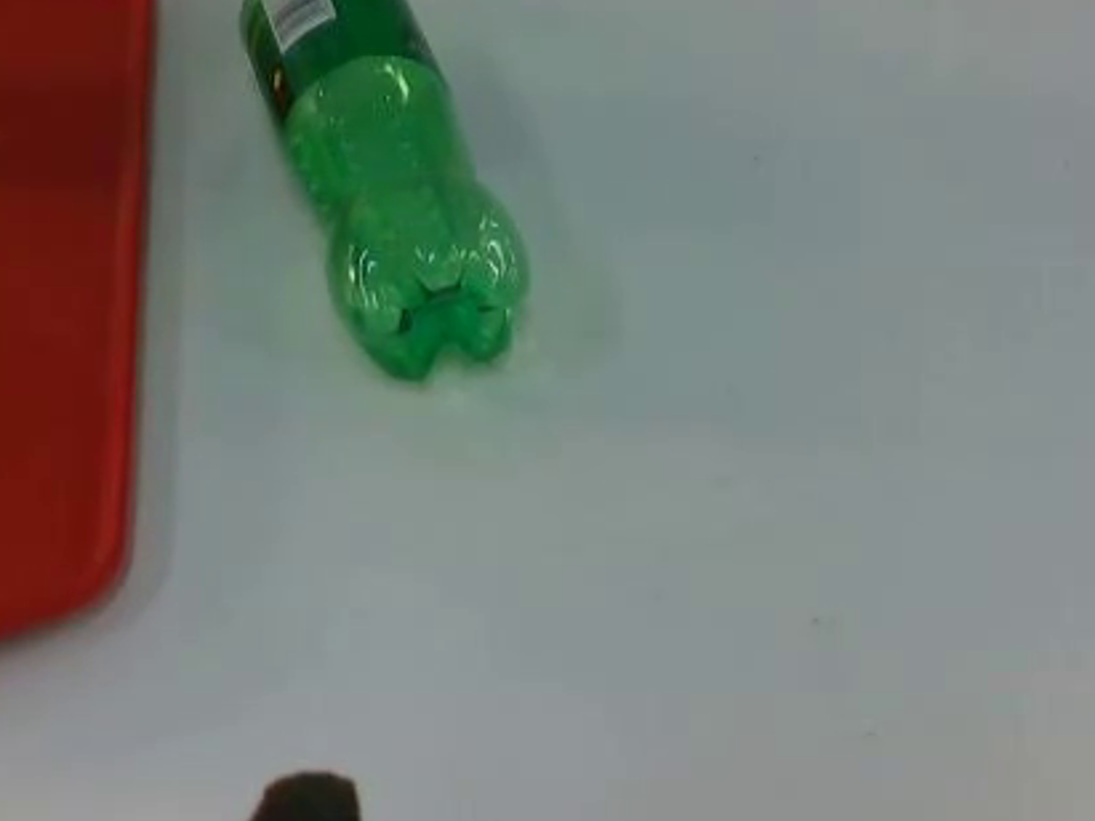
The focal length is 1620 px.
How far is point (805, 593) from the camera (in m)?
0.459
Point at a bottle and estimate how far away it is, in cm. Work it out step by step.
Pixel: (424, 249)
Edges: (288, 151), (449, 95)
Size in the image = √((449 − 288)² + (151 − 95)²) = 170 px
Physical size ≈ 5.6 cm
Distance from the camera = focal length × physical size ÷ size in the image = 1620 × 5.6 ÷ 170 = 53.4 cm
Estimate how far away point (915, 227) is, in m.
0.554
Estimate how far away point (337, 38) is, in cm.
53.7
